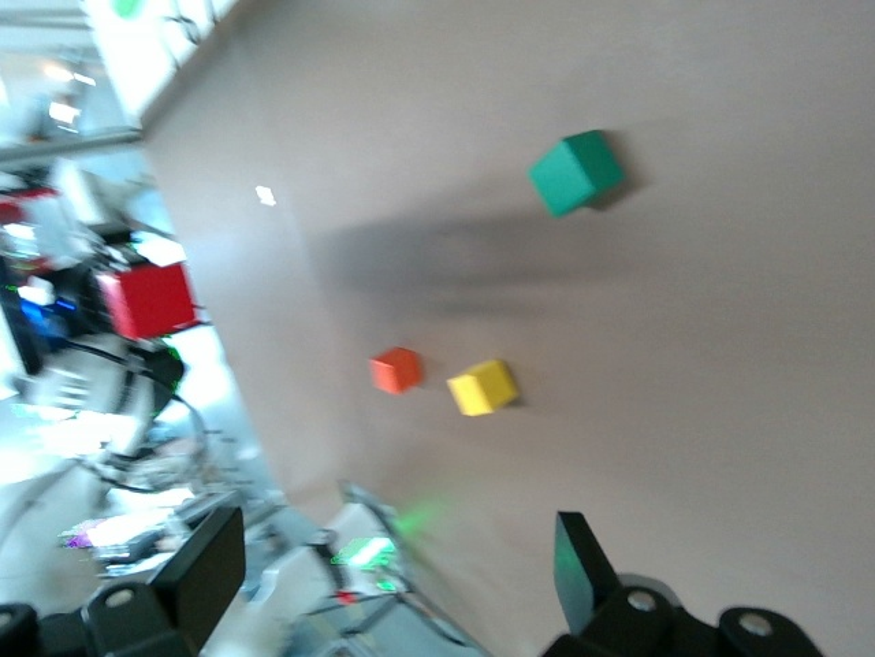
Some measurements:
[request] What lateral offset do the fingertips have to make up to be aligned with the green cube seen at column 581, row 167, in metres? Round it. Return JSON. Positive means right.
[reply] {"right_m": 0.12}
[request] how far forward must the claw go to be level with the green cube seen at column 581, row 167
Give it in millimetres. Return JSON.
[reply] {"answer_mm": 271}
